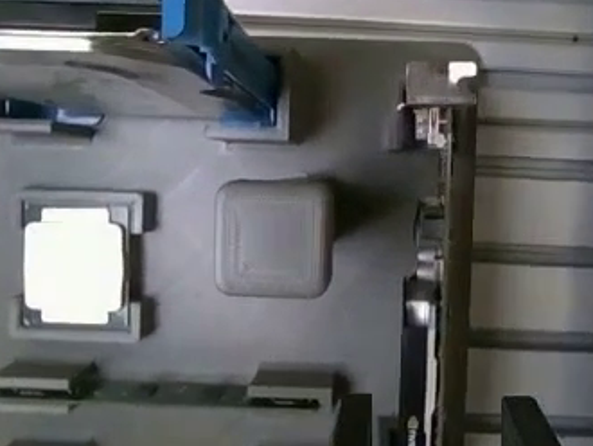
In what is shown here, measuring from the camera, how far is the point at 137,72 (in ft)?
0.666

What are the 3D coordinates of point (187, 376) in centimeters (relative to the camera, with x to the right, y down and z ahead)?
(-4.8, 6.9, 32.7)

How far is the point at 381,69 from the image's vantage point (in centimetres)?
31.0

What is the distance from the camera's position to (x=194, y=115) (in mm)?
309

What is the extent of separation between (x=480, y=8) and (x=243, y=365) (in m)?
0.193

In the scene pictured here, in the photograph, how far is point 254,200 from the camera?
178 mm

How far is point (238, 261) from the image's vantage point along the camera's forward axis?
0.587ft

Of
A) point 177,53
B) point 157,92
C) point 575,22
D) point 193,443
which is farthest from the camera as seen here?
point 193,443

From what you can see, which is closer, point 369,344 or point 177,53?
point 177,53

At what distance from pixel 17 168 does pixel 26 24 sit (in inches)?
6.76

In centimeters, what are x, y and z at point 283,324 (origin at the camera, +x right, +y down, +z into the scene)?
(-0.5, 4.5, 32.0)

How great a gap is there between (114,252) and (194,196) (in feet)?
0.136

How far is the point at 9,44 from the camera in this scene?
0.176 metres

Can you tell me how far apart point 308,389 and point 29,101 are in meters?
0.159

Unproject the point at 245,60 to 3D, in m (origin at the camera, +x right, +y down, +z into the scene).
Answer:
(-0.016, -0.051, 0.222)

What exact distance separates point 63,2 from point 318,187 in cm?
7.4

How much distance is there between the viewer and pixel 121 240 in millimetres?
312

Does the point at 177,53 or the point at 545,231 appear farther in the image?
the point at 545,231

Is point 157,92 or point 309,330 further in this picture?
point 309,330

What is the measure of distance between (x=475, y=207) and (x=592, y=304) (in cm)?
6.9

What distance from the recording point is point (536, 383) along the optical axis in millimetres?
315

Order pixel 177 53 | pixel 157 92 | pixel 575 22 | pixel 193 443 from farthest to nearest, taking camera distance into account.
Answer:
pixel 193 443 > pixel 575 22 > pixel 157 92 > pixel 177 53

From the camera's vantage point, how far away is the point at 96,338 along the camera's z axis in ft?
1.054
